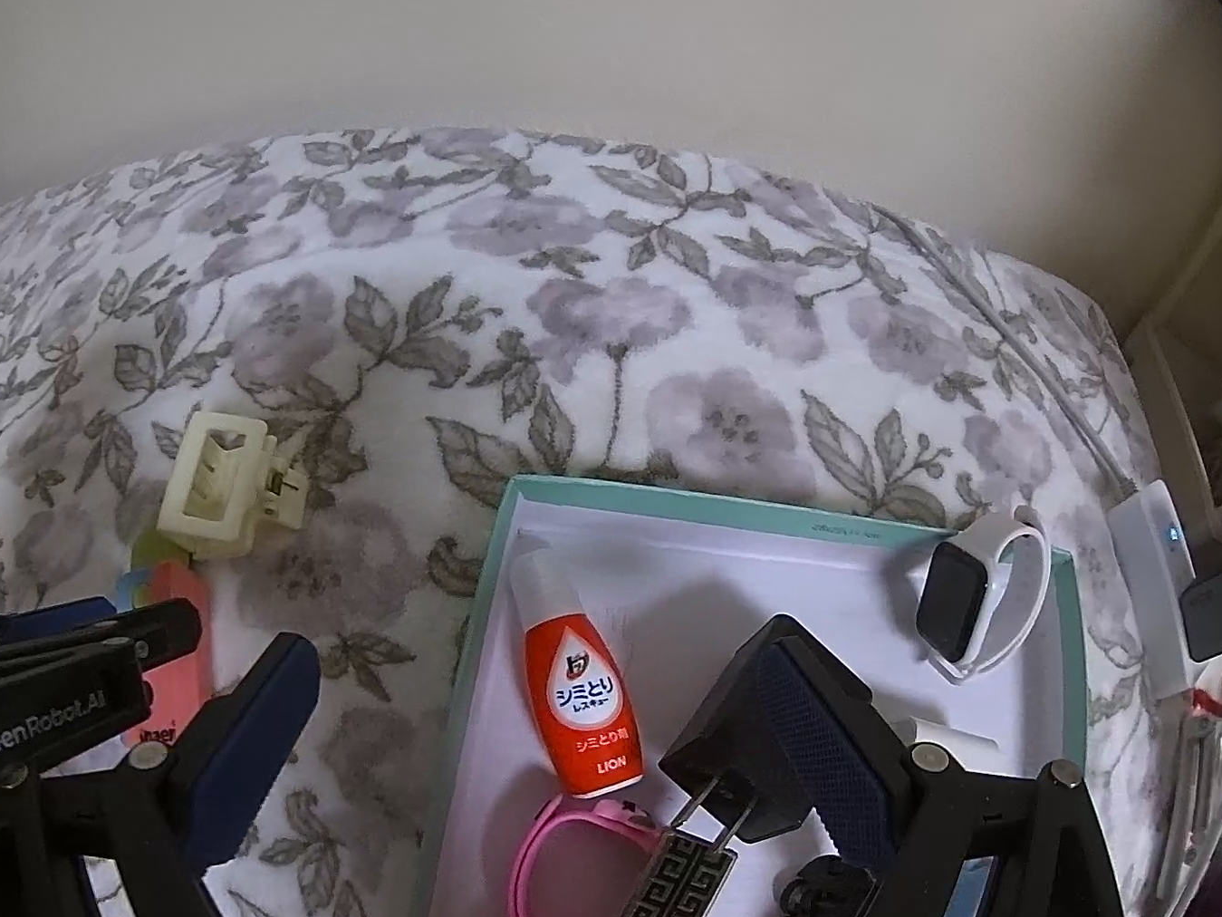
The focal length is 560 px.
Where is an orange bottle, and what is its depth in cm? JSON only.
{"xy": [576, 684], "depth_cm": 14.6}
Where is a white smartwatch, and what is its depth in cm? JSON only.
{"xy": [978, 590], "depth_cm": 13.0}
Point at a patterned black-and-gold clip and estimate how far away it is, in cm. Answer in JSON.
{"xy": [687, 872], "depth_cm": 10.7}
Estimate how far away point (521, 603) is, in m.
0.166
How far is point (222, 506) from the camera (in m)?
0.175
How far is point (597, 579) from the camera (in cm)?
17.8
